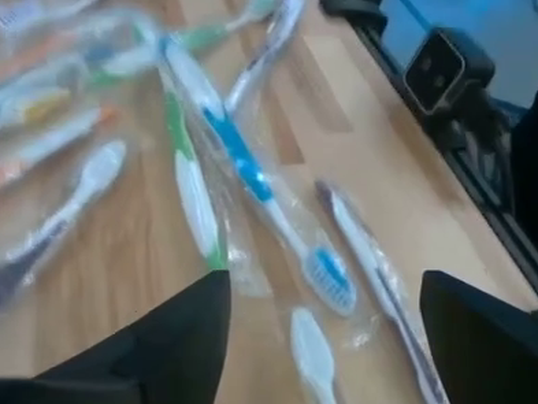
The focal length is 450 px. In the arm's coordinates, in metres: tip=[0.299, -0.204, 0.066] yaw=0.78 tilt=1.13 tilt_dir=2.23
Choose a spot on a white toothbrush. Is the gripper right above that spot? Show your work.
White toothbrush: at (311, 360)
Going straight down, the gripper lands at: (272, 400)
Offset right in the picture ≈ 0.011 m
Offset up in the picture ≈ 0.011 m
Picture right, in the arm's axes = (cos(yaw), sin(yaw)) = (cos(0.78), sin(0.78)) = (0.711, 0.703)
Picture up, in the arm's axes = (-sin(yaw), cos(yaw)) = (-0.703, 0.711)
Move = offset right × picture right + offset up × picture up = 0.011 × (0.711, 0.703) + 0.011 × (-0.703, 0.711) = (0.000, 0.016) m
Goal = tip + move = (0.299, -0.204) + (0.000, 0.016) = (0.299, -0.188) m
Distance to move = √(0.000² + 0.016²) = 0.016 m
Lined up (within 0.02 m)? 0.016 < 0.02, so yes
